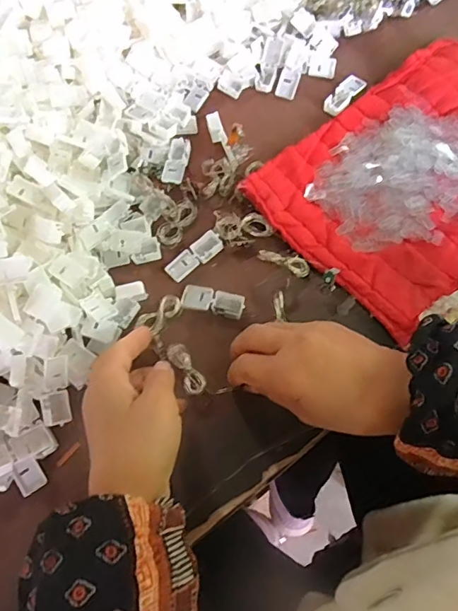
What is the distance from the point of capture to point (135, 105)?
18.84 inches

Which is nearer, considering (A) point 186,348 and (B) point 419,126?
(A) point 186,348

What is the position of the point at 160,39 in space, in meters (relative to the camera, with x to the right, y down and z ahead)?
(-0.069, -0.271, 0.483)

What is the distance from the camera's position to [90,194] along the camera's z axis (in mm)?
418

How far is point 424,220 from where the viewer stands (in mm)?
427

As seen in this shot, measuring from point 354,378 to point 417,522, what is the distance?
238 millimetres

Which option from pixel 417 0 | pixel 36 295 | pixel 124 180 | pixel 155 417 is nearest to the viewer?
pixel 155 417

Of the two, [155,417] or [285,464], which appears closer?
[155,417]

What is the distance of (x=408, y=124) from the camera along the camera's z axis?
468 mm

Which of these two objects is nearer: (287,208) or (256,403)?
(256,403)

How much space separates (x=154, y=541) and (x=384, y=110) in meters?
0.440

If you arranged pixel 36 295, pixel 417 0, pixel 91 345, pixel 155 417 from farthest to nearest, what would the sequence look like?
pixel 417 0 → pixel 91 345 → pixel 36 295 → pixel 155 417

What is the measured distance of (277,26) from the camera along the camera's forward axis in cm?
51.9

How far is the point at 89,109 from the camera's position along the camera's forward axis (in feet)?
1.543

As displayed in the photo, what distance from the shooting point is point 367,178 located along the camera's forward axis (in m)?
0.443

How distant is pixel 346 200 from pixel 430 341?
0.597 ft

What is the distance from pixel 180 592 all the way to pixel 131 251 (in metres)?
0.276

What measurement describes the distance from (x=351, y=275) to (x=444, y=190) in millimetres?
124

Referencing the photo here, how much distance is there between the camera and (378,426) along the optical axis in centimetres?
30.5

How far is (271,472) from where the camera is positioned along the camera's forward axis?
0.362 m

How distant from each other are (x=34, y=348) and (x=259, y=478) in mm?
200

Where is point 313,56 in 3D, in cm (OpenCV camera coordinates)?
(9.1, -26.7, 51.1)

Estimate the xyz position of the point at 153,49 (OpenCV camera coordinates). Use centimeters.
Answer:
(-7.8, -26.2, 48.5)
